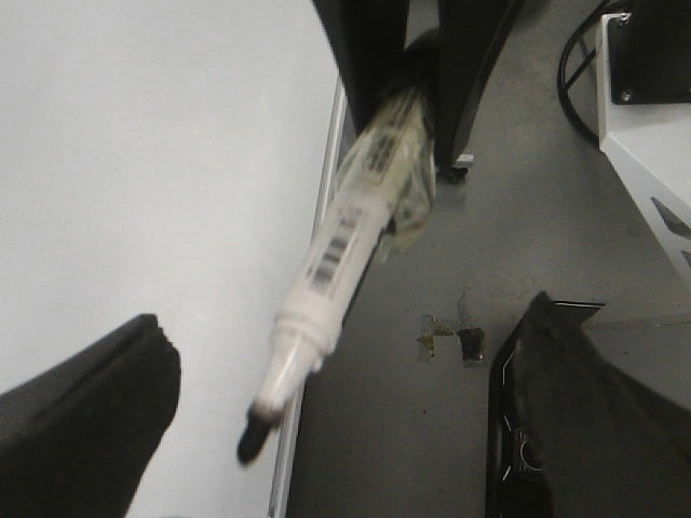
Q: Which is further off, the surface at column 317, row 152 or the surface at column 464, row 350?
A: surface at column 464, row 350
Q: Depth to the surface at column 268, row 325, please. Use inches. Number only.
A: 17.4
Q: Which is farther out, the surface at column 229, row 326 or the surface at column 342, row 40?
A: surface at column 229, row 326
